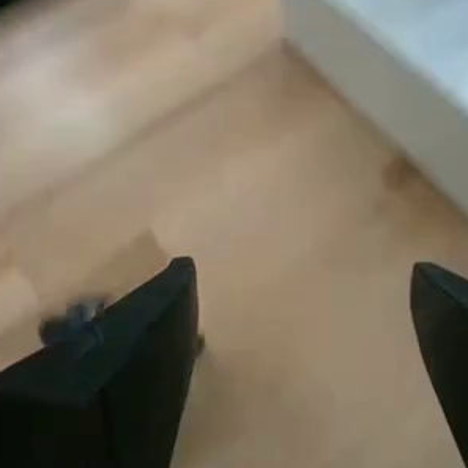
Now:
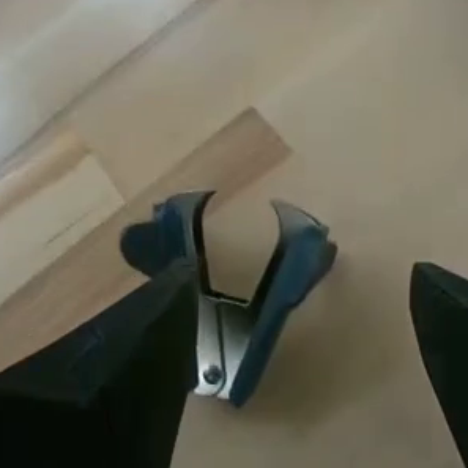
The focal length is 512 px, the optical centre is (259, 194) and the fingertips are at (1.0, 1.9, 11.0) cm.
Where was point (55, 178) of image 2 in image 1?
out of view
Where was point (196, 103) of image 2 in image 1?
[106, 223]
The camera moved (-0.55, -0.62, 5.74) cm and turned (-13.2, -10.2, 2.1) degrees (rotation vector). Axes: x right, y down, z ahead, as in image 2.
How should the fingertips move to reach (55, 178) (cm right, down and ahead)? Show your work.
In image 1: out of view, so can't triangulate
Depth by eye ≈ 17.7 cm
Right of the camera = (x - centre x) · depth / focal length = (55 - 259) · 17.7 / 512 = -7.1 cm
Down from the camera = (y - centre y) · depth / focal length = (178 - 194) · 17.7 / 512 = -0.6 cm
From the fingertips = (right, down, depth) - fingertips = (-7.1, -0.6, 17.7) - (1.0, 1.9, 11.0) = (-8.1, -2.5, 6.7) cm
Between the fingers? no
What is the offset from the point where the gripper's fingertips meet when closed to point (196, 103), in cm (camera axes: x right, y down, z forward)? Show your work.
In image 1: (106, 223)
Lens distortion: small
Corrected for the turn = (106, 223) rotated by (13.2, 10.2, -2.1) degrees = (199, 109)
Disparity in y = 109 - 103 = 6 px, too small to triangulate
Depth by eye ≈ 17.8 cm
Right of the camera = (x - centre x) · depth / focal length = (196 - 259) · 17.8 / 512 = -2.2 cm
Down from the camera = (y - centre y) · depth / focal length = (103 - 194) · 17.8 / 512 = -3.2 cm
From the fingertips = (right, down, depth) - fingertips = (-2.2, -3.2, 17.8) - (1.0, 1.9, 11.0) = (-3.2, -5.1, 6.8) cm
Between the fingers? no
